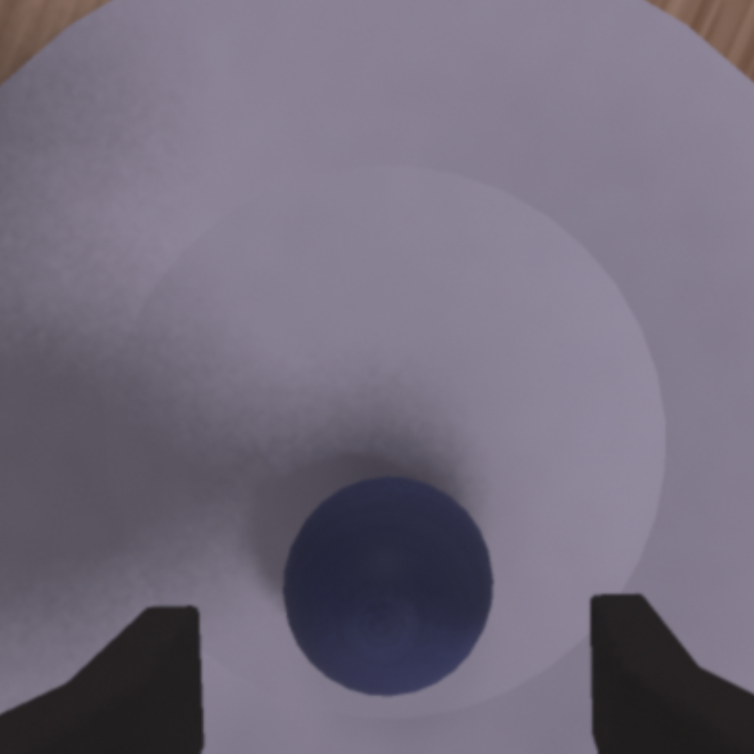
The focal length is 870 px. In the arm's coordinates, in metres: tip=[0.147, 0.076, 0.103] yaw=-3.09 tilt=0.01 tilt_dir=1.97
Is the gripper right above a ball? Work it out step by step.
Ball: at (387, 587)
Going straight down, the gripper lands at: (403, 619)
Offset right in the image ~ -0.003 m
Offset up in the image ~ 0.006 m
Image right, in the arm's axes = (cos(yaw), sin(yaw)) = (cos(-3.09), sin(-3.09)) = (-0.999, -0.052)
Image up, in the arm's axes = (-sin(yaw), cos(yaw)) = (0.052, -0.999)
Move = offset right * image right + offset up * image up = -0.003 * (-0.999, -0.052) + 0.006 * (0.052, -0.999) = (0.003, -0.006) m
New position = tip + move = (0.147, 0.076) + (0.003, -0.006) = (0.150, 0.070) m
Length of the move = sqrt(0.003**2 + (-0.006)**2) = 0.007 m
Lined up (within 0.02 m)? 0.007 < 0.02, so yes
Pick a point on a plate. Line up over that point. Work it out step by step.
Plate: at (372, 304)
Going straight down, the gripper lands at: (403, 619)
Offset right in the image ~ -0.007 m
Offset up in the image ~ 0.055 m
Image right, in the arm's axes = (cos(yaw), sin(yaw)) = (cos(-3.09), sin(-3.09)) = (-0.999, -0.052)
Image up, in the arm's axes = (-sin(yaw), cos(yaw)) = (0.052, -0.999)
Move = offset right * image right + offset up * image up = -0.007 * (-0.999, -0.052) + 0.055 * (0.052, -0.999) = (0.010, -0.055) m
New position = tip + move = (0.147, 0.076) + (0.010, -0.055) = (0.157, 0.021) m
Length of the move = sqrt(0.010**2 + (-0.055)**2) = 0.056 m
Lined up to begin with (within 0.02 m)? 0.056 >= 0.02, so no
